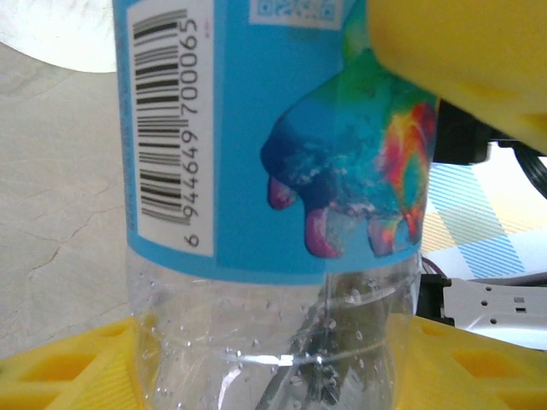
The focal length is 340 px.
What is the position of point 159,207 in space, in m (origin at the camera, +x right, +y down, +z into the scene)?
(-0.021, 0.000, 0.063)

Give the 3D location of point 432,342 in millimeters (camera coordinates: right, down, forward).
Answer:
(35, 29, 72)

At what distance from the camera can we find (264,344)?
0.205 feet

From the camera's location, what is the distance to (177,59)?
2.16 inches

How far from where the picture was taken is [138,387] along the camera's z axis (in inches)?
2.92

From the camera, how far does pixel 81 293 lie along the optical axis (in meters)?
0.265

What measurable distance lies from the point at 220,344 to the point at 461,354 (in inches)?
1.95

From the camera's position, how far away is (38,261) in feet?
0.824

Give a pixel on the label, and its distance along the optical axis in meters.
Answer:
[256,128], 0.054 meters

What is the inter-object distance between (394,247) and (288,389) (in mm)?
34

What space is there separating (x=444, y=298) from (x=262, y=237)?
0.362 m

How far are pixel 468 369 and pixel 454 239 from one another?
0.684m

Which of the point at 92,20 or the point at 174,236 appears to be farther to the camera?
the point at 92,20

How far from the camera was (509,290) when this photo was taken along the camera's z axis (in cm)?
33.4

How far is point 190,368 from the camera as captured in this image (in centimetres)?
6.6

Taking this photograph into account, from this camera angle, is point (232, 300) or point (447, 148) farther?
point (447, 148)

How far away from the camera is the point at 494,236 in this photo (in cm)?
62.5

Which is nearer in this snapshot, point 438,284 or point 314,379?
point 314,379
